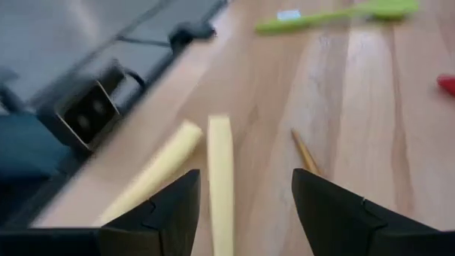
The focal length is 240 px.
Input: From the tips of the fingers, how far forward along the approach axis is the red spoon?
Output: 115 mm
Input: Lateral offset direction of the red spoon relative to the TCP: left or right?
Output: right
